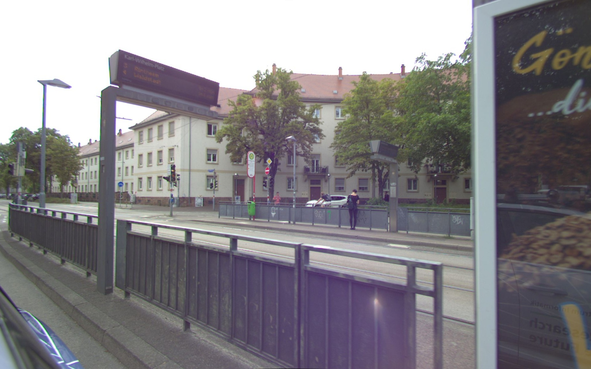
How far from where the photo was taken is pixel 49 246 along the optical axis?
6093 millimetres

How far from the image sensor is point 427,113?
2267 centimetres

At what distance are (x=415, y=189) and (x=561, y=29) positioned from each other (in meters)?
39.7

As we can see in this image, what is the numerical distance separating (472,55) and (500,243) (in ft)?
28.9

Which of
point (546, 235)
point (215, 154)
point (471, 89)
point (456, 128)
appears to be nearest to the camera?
point (471, 89)

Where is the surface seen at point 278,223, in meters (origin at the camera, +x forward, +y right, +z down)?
(14.93, -0.61, 1.88)

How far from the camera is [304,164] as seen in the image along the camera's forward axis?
127 ft

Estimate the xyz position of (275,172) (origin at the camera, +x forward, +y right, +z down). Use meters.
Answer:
(34.27, -1.73, -1.19)

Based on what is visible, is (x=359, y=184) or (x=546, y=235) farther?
(x=359, y=184)

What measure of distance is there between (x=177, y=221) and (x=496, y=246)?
14995 millimetres

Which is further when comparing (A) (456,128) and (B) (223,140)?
(B) (223,140)

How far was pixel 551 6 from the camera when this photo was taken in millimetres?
1178

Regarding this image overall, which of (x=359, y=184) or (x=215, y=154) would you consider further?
(x=359, y=184)

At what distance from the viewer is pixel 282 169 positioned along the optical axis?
3825 centimetres

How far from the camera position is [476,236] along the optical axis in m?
10.9

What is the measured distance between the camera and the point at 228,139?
2961 cm

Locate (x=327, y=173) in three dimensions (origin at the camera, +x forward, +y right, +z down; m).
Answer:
(38.13, 4.47, -1.22)

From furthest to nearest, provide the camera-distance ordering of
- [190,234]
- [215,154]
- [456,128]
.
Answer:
[215,154] → [456,128] → [190,234]

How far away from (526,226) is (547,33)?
31.2ft

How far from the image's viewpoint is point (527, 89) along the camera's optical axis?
50.0 inches

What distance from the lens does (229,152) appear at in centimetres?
3120

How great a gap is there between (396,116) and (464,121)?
4540 mm

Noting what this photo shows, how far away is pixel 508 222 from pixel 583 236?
63.3 inches
